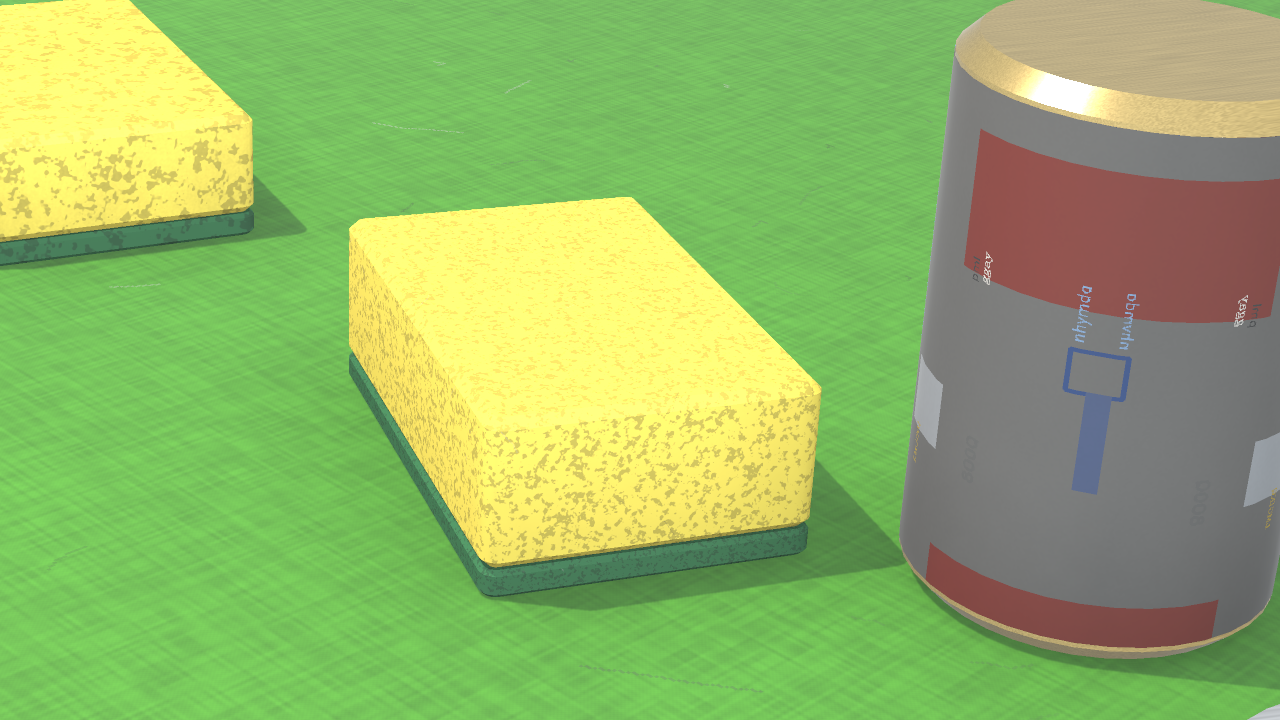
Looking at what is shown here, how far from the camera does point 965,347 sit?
429 millimetres

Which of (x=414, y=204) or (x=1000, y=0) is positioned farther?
(x=1000, y=0)

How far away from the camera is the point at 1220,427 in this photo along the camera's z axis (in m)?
0.417

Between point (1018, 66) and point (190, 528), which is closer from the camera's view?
point (1018, 66)

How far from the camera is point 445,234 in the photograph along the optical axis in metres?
0.513

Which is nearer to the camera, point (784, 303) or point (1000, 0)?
point (784, 303)

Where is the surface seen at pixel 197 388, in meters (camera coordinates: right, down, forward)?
(-0.099, 0.006, 0.523)

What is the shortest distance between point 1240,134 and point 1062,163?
0.098 ft

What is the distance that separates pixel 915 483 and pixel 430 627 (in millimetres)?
98

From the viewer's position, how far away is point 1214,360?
0.410 meters

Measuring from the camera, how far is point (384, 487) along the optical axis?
485 mm

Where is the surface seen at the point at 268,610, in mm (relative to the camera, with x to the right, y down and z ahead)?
(-70, 47, 439)

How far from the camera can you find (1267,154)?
395mm

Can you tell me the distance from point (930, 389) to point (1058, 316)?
0.128 feet

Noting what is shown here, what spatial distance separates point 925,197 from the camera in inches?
25.95

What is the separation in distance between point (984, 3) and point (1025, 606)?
0.448 meters

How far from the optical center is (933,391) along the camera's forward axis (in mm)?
441
